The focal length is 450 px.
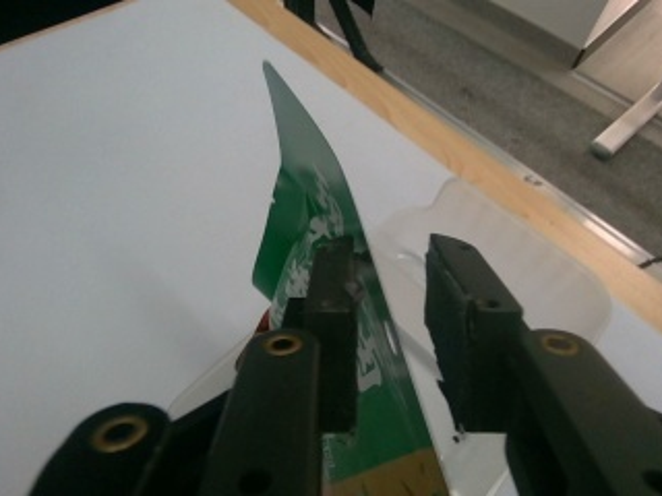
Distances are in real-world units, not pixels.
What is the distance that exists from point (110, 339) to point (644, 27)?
207.8 centimetres

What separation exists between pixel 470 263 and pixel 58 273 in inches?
13.54

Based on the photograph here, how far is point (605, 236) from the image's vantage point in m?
1.144

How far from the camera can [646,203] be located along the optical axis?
1218mm

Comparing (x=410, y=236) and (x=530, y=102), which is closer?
(x=410, y=236)

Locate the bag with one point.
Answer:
(303, 222)

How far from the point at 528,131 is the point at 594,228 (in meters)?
0.363

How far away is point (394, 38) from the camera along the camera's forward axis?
1533 millimetres

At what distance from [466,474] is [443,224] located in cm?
16.3

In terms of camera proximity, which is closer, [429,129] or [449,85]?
[429,129]

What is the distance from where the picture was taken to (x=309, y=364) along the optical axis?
0.215 feet

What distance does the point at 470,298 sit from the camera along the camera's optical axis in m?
0.077

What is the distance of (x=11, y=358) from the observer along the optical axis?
0.312 meters

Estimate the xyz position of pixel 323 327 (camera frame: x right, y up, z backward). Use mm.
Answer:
(-1, -14, -77)

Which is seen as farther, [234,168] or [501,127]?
[501,127]

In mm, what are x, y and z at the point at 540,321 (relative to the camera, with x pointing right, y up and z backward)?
(151, -53, -316)

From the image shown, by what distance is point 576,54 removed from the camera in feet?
4.790

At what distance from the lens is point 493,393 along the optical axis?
0.250ft
